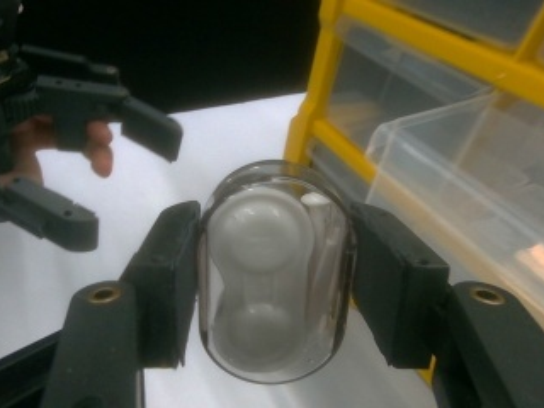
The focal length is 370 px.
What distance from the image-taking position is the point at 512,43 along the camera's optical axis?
0.183m

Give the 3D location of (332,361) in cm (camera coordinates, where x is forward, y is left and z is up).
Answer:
(28.4, -4.5, -11.9)

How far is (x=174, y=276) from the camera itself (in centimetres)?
6.7

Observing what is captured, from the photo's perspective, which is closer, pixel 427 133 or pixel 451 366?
pixel 451 366

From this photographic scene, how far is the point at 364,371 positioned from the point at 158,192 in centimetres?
25.8

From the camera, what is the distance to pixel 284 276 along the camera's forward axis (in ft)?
0.268

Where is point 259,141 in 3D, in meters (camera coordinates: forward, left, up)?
(0.489, 0.018, 0.082)

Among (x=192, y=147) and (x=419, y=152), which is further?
(x=192, y=147)

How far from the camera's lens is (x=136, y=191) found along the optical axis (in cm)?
38.6

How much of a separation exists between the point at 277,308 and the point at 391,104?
206 millimetres

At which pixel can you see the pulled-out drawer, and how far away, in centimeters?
(493,204), 12.3 centimeters

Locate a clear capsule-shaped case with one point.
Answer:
(276, 272)

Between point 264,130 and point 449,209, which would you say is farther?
point 264,130

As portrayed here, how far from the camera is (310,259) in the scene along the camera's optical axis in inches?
3.25

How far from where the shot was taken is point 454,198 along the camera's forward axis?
0.133 metres

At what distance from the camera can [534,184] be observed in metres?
0.194

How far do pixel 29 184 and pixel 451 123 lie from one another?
0.186 metres

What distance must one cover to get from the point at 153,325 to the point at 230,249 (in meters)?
0.022

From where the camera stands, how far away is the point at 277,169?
0.085 m
